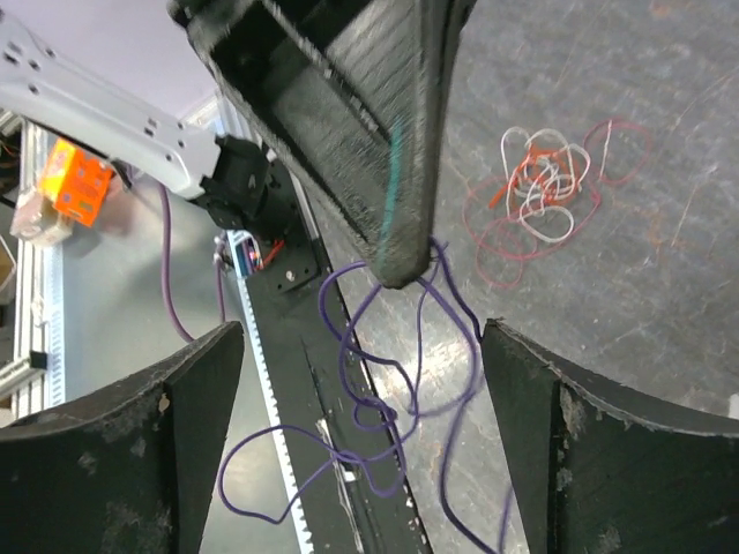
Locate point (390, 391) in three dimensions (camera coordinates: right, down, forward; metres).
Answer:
(0.024, 0.116, 0.459)

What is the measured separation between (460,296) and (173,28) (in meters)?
0.559

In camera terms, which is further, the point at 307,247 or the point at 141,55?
the point at 141,55

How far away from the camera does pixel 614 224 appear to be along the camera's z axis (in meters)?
0.417

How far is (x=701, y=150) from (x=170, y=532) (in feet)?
1.619

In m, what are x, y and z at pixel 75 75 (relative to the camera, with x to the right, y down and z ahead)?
(-0.239, -0.166, 0.366)

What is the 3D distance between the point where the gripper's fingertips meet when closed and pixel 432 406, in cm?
31.4

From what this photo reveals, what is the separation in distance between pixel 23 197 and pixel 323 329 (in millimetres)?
671

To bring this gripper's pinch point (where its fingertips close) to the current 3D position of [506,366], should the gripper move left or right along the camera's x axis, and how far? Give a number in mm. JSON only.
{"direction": "right", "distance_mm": 41}

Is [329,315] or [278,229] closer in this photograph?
[329,315]

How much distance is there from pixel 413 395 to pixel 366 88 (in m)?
0.373

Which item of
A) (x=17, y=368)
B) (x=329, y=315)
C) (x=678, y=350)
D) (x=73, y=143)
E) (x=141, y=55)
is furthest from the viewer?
(x=17, y=368)

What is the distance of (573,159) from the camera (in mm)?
453

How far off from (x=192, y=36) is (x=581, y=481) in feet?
0.455

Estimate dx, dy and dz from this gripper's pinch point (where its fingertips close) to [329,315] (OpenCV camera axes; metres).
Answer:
(-0.041, 0.025, 0.370)

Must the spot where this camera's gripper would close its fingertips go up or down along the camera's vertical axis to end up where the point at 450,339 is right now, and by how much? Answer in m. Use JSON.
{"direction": "down", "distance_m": 0.044}

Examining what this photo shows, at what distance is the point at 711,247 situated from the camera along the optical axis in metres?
0.378

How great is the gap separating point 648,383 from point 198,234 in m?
0.577

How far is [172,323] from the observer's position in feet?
2.073

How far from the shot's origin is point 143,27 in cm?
62.5

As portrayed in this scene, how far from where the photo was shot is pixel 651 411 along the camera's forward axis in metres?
0.077

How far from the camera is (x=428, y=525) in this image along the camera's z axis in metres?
0.404

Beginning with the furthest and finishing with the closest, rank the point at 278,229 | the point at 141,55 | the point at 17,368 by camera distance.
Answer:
1. the point at 17,368
2. the point at 141,55
3. the point at 278,229

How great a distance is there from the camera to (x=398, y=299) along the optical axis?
19.20 inches

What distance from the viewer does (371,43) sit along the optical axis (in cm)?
11.6

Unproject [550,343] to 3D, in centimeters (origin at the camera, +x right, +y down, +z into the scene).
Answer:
(16.6, 6.0, 40.9)

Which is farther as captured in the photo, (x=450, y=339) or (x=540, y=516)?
(x=450, y=339)
